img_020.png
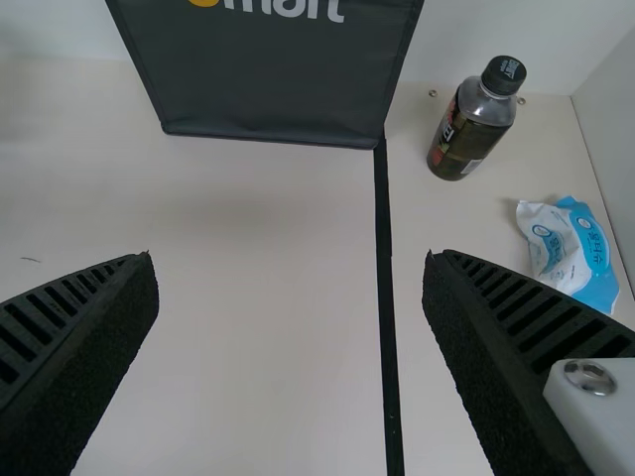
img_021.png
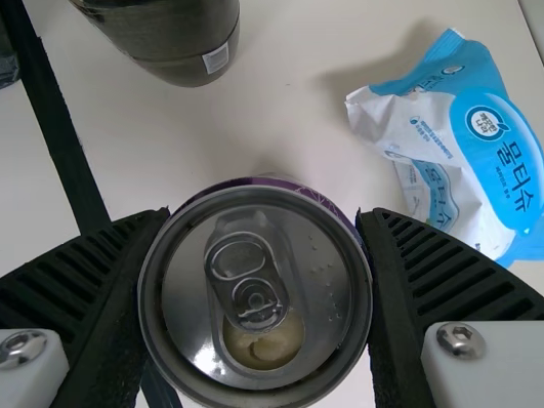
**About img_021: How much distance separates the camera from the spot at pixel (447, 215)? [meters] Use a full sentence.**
In camera coordinates, the spot at pixel (447, 215) has a depth of 0.209 m.

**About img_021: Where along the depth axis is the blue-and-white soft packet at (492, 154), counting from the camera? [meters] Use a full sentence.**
The z-distance from the camera to the blue-and-white soft packet at (492, 154) is 0.189 m.

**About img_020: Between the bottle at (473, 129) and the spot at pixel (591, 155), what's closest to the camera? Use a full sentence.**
Looking at the bottle at (473, 129) and the spot at pixel (591, 155), the camera sits closer to the bottle at (473, 129).

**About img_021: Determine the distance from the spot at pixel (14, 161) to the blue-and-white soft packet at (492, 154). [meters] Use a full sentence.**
A string stretched from the spot at pixel (14, 161) to the blue-and-white soft packet at (492, 154) would measure 0.271 m.

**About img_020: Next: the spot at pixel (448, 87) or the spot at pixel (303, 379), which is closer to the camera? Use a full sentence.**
Between the spot at pixel (448, 87) and the spot at pixel (303, 379), the one more in the foreground is the spot at pixel (303, 379).

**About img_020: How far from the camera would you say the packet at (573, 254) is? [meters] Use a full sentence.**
From where the picture was taken, the packet at (573, 254) is about 0.420 m away.

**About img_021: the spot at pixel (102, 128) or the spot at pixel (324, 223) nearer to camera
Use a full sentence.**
Between the spot at pixel (102, 128) and the spot at pixel (324, 223), the one closer to the camera is the spot at pixel (324, 223).

